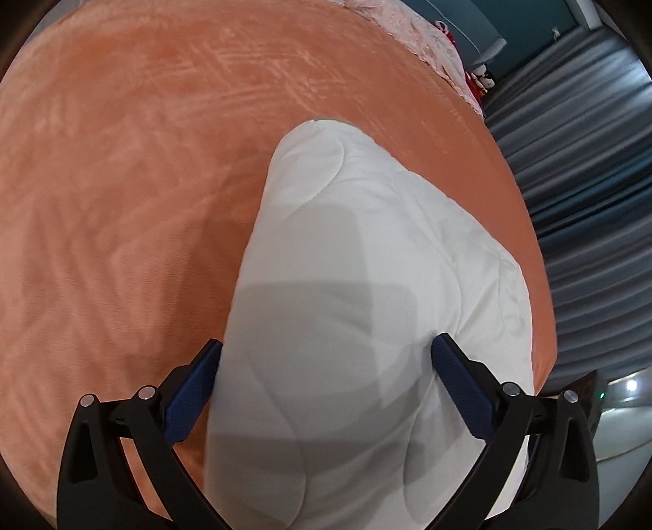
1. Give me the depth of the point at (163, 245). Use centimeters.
approximately 12.9 cm
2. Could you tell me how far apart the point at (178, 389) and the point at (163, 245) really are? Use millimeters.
approximately 92 mm
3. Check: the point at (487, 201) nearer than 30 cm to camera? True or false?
false
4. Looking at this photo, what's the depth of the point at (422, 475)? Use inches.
approximately 3.3 in
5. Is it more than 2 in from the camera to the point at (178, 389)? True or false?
true
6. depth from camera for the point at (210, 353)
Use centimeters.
approximately 9.7 cm
